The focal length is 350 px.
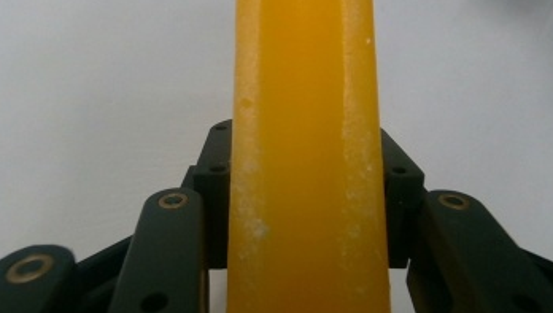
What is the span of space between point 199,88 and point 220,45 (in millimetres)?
25

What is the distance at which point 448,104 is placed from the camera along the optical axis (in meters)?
0.172

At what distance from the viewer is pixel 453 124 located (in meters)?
0.170

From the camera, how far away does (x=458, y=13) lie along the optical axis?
186mm

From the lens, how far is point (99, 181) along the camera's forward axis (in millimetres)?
147

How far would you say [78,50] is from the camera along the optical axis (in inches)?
6.29

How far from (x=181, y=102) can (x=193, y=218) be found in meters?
0.097

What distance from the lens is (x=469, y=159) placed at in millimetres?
167

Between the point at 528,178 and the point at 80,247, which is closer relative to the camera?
the point at 80,247

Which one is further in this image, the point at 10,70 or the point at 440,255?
the point at 10,70

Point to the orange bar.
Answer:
(304, 154)

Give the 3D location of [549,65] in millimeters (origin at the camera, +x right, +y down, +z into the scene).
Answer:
(145, -48, 184)

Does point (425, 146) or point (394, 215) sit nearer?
point (394, 215)

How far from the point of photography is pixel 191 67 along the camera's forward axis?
0.163 meters

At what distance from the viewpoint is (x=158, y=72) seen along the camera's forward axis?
16.1 centimetres

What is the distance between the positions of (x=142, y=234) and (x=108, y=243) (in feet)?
0.286

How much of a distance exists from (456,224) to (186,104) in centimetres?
12.4

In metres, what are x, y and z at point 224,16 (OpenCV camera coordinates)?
(-0.026, -0.070, 0.171)
